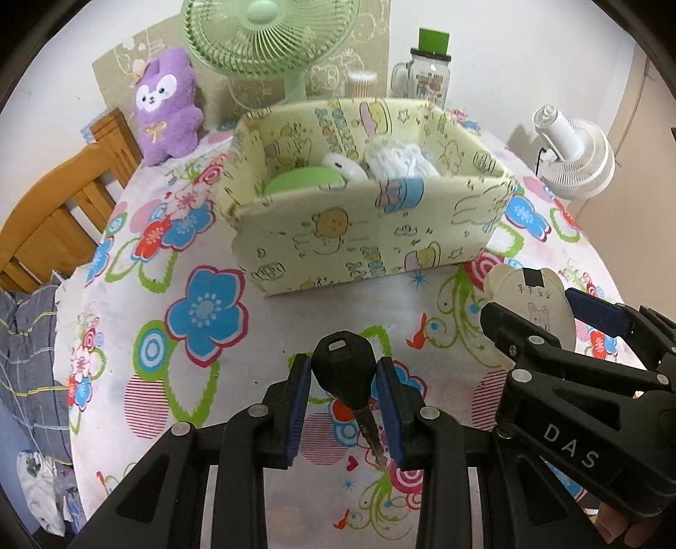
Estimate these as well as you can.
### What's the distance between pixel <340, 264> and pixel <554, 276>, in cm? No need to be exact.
16cm.

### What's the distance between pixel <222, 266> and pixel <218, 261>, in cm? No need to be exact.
1cm.

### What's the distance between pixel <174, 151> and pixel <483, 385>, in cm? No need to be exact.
55cm.

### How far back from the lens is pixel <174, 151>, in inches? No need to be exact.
13in.

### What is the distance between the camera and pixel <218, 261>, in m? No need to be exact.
0.23m.

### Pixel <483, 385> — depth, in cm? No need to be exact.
17cm.

